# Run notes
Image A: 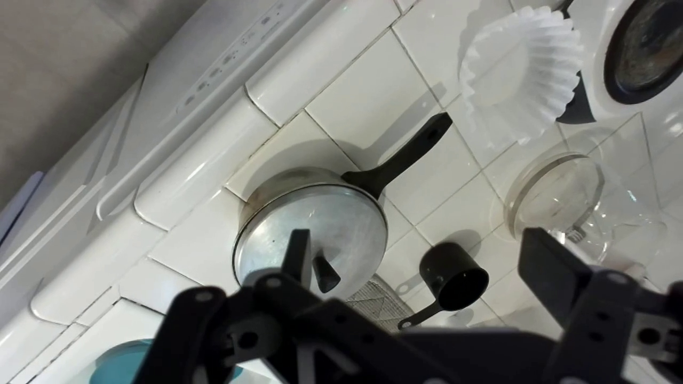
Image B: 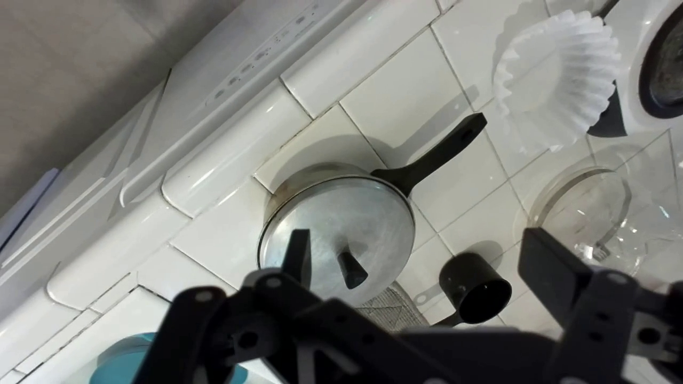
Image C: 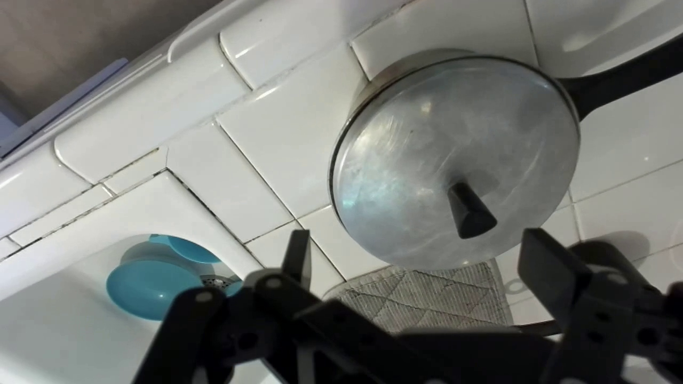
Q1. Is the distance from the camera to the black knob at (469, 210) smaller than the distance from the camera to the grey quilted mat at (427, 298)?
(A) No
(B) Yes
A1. (B) Yes

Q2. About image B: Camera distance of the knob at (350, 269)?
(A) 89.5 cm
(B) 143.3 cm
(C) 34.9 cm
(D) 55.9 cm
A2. (C) 34.9 cm

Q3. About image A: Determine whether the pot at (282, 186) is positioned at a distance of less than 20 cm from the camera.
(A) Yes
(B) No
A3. (B) No

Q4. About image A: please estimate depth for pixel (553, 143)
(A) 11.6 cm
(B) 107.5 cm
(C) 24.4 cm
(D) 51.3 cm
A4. (D) 51.3 cm

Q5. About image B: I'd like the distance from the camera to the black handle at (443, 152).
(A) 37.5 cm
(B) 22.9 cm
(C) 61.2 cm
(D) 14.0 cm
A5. (A) 37.5 cm

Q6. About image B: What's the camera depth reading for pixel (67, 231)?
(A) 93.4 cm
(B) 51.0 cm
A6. (B) 51.0 cm

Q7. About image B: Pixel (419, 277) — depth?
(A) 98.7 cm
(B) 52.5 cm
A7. (B) 52.5 cm

